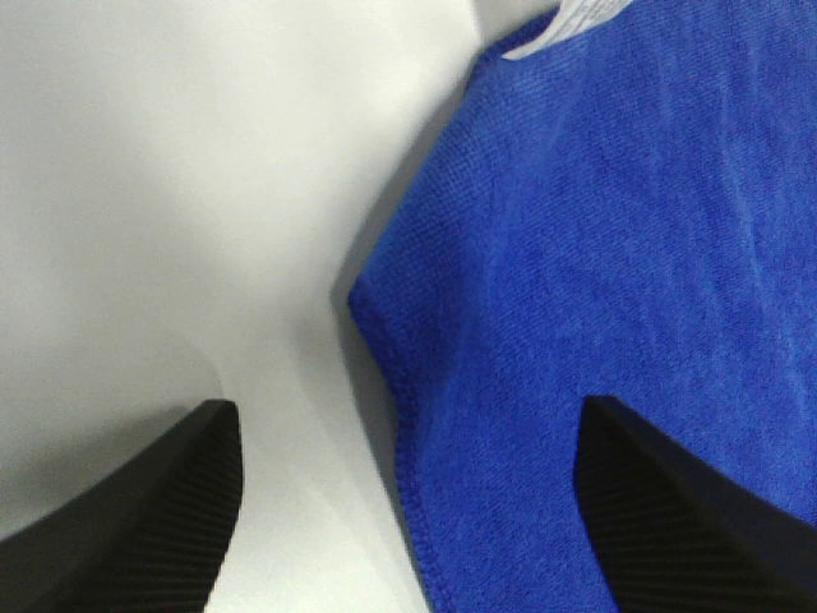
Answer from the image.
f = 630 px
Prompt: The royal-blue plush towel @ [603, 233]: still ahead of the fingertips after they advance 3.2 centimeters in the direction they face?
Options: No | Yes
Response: Yes

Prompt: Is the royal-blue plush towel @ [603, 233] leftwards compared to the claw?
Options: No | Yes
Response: No

